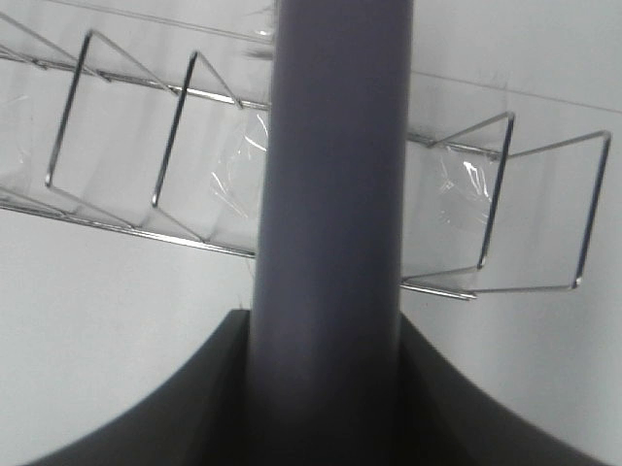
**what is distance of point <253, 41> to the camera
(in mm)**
269 mm

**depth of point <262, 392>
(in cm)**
8.7 cm

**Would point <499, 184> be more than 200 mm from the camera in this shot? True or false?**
True

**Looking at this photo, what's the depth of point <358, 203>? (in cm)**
8.6 cm

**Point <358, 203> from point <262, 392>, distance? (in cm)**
3.8 cm

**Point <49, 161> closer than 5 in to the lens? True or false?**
False

